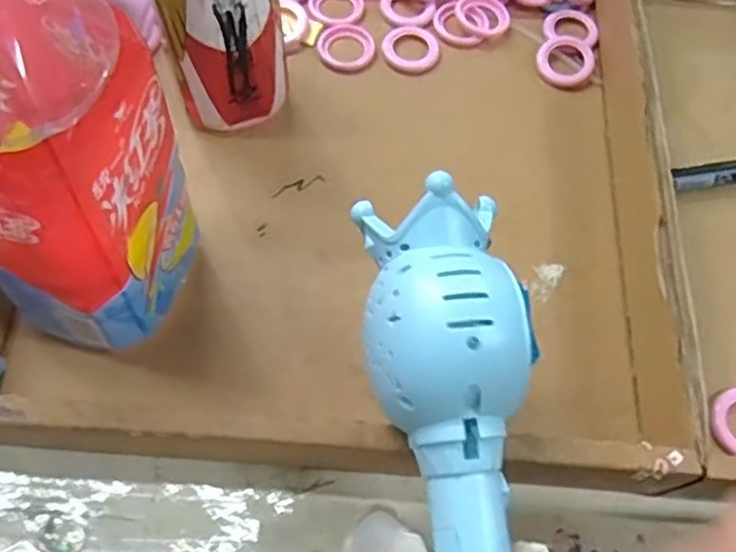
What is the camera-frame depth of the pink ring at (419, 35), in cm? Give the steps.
Edge pixels: (381, 48), (440, 49)
True size parallel to the image plane ≈ 3.9 cm
Size in pixels = √((440 − 381)² + (49 − 48)²) = 59 px
Focal length ≈ 720 px
Distance = focal length × true size ÷ size in pixels = 720 × 3.9 ÷ 59 = 47.6 cm
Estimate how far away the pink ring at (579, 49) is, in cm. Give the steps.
Edge pixels: (535, 62), (595, 62)
True size parallel to the image plane ≈ 4.0 cm
Size in pixels = 595 − 535 = 60 px
Distance = focal length × true size ÷ size in pixels = 720 × 4.0 ÷ 60 = 48.0 cm
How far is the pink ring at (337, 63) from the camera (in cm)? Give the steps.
Edge pixels: (316, 48), (375, 48)
True size parallel to the image plane ≈ 3.9 cm
Size in pixels = 375 − 316 = 59 px
Distance = focal length × true size ÷ size in pixels = 720 × 3.9 ÷ 59 = 47.6 cm
